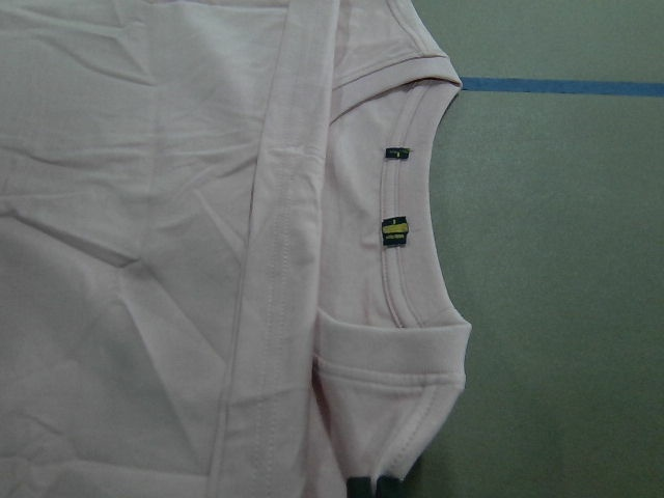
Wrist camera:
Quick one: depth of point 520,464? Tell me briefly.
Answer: From the viewpoint of this photo, point 520,464 is 18.7 centimetres away.
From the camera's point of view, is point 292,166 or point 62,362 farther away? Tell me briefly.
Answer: Ranking point 62,362 and point 292,166 by depth, the farther comes out as point 292,166.
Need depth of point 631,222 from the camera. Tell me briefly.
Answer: The camera sees point 631,222 at a depth of 23.3 centimetres.
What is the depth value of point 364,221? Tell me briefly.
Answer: In this image, the depth of point 364,221 is roughly 23.7 centimetres.
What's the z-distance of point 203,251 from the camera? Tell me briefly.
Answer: Point 203,251 sits 23.2 centimetres from the camera.
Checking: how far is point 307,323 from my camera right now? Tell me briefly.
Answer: The range from the camera to point 307,323 is 21.3 centimetres.
